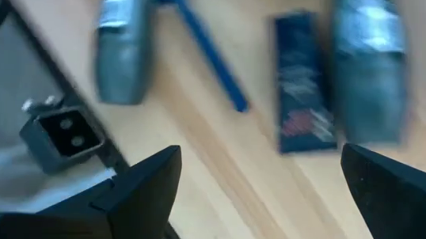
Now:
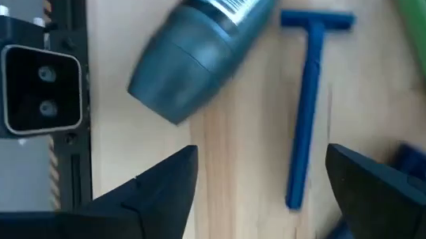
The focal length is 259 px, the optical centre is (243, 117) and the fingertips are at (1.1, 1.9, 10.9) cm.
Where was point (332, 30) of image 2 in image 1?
out of view
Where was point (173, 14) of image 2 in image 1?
[98, 43]
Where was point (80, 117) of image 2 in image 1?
[100, 139]
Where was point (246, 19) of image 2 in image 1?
[134, 17]
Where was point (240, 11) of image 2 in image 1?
[127, 16]
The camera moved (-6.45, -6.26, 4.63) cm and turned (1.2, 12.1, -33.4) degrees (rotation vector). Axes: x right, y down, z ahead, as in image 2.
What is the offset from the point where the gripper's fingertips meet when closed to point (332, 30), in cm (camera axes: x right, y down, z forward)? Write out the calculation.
In image 1: out of view, so can't triangulate
Estimated depth: about 14.6 cm
Right of the camera = (x - centre x) * depth / focal length = (332 - 243) * 14.6 / 259 = 5.0 cm
Down from the camera = (y - centre y) * depth / focal length = (30 - 117) * 14.6 / 259 = -4.9 cm
From the fingertips = (right, down, depth) - fingertips = (5.0, -4.9, 14.6) - (1.1, 1.9, 10.9) = (3.9, -6.8, 3.7) cm
Would the fingertips close on that exact spot? no
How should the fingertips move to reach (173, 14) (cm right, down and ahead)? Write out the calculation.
In image 1: (98, 43)
Lens distortion: small
With the camera's turn undone = (98, 43) rotated by (-1.2, -12.1, 33.4) degrees = (97, -53)
Shift in x = 97 - 173 = -76 px
Pixels from centre = 97 - 243 = -146 px
Depth = (focal length * move right - pixels from centre * move ahead) / shift = (259 * (-6.45) - (-146) * 4.63) / (-76) = (-1670.55 - (-675.98)) / (-76) = -994.57 / (-76) = 13.1 cm
Right of the camera = (x - centre x) * depth / focal length = (173 - 243) * 13.1 / 259 = -3.5 cm
Down from the camera = (y - centre y) * depth / focal length = (14 - 117) * 13.1 / 259 = -5.2 cm
From the fingertips = (right, down, depth) - fingertips = (-3.5, -5.2, 13.1) - (1.1, 1.9, 10.9) = (-4.6, -7.1, 2.2) cm
Would the fingertips close on that exact spot? no
